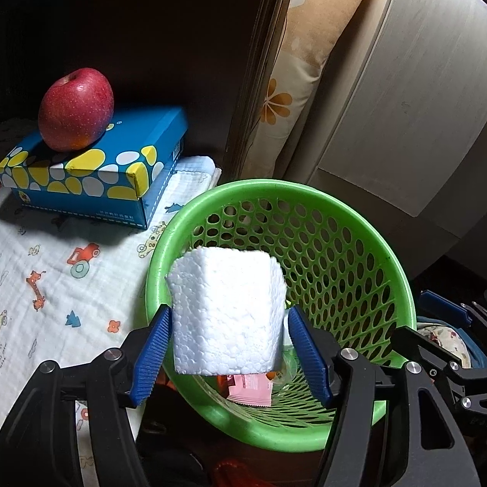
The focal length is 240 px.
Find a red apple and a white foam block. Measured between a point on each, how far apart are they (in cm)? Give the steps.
Red apple: pixel (76, 108), depth ≈ 15.1 cm
White foam block: pixel (228, 295), depth ≈ 10.5 cm
Difference in the image plane ≈ 20.1 cm
Depth difference = 15.1 − 10.5 = 4.6 cm
Distance = √(difference in the image plane² + depth difference²) = √(20.1² + 4.6²) = 20.6 cm
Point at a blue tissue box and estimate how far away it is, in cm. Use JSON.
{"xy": [117, 179], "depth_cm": 18.4}
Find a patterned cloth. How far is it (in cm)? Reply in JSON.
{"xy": [44, 259], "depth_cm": 21.1}
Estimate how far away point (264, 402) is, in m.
0.229
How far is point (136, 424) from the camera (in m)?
0.142
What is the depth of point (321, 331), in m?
0.092
